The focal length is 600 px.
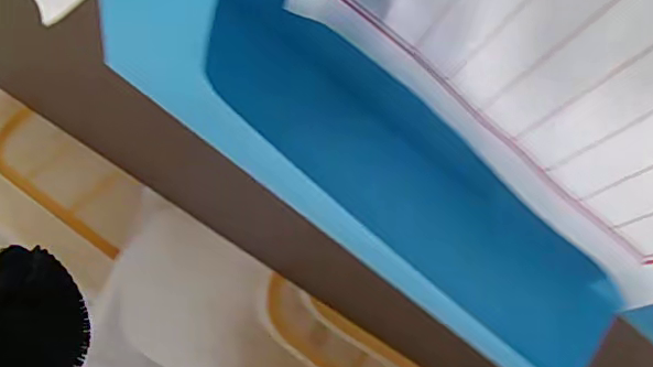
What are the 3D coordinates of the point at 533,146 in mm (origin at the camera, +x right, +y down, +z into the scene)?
(72, -12, 232)

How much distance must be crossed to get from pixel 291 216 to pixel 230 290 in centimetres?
11.3

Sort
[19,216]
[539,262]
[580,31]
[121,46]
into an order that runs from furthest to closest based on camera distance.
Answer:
[19,216] > [539,262] > [121,46] > [580,31]

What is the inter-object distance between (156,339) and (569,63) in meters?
0.35

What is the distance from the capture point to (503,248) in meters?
0.26

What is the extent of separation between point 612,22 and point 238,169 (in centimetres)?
25.7

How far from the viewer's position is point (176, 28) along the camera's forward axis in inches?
7.60

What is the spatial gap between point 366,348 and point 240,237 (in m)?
0.14

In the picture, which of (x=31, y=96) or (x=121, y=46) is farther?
(x=31, y=96)

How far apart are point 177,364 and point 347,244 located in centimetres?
25.3

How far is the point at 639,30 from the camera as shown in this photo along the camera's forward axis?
0.18 m

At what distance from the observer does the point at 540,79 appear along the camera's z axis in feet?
0.69

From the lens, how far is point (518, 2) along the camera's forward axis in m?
0.19

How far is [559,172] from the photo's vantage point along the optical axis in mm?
235

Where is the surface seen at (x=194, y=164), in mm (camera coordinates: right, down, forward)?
(-98, -13, 438)

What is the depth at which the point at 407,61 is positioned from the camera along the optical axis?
237mm

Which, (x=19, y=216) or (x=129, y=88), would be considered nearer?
(x=129, y=88)

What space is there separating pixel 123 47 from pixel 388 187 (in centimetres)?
11.3

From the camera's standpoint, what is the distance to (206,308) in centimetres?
47.2

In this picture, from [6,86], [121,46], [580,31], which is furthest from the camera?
[6,86]

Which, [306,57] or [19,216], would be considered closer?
[306,57]

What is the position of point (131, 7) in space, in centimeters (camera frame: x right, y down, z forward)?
(-6.5, -5.8, 20.2)

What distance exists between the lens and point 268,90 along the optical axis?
228mm
